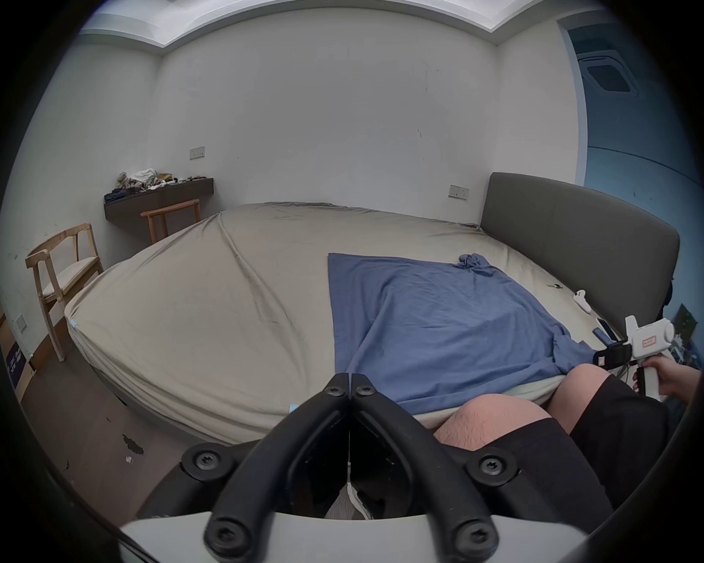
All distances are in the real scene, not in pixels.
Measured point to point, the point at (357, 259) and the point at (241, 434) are 537mm apart.
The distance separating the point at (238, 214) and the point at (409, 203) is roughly 1208mm.
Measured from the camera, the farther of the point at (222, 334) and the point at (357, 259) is the point at (357, 259).
